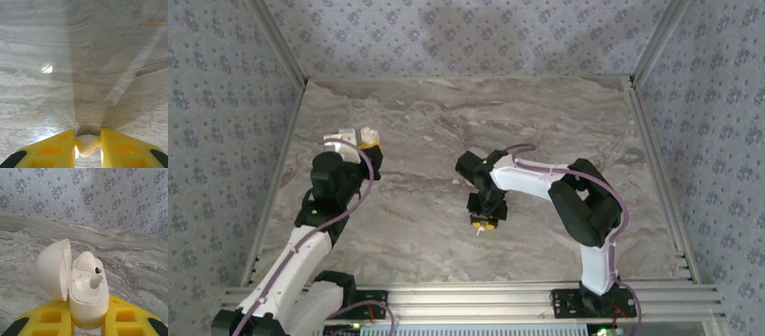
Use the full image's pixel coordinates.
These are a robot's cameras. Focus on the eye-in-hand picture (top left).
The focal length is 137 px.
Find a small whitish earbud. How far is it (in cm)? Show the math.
Position in the image: (86, 144)
Endpoints: (87, 134), (88, 156)
Apparent span = √((88 − 87)² + (156 − 134)²) = 22 px
Physical span ≈ 1.4 cm
Distance from the camera = focal length × physical span ÷ apparent span = 137 × 1.4 ÷ 22 = 8.7 cm
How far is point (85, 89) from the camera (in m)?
0.072
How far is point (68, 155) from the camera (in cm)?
6.2
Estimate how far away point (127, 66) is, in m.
0.062
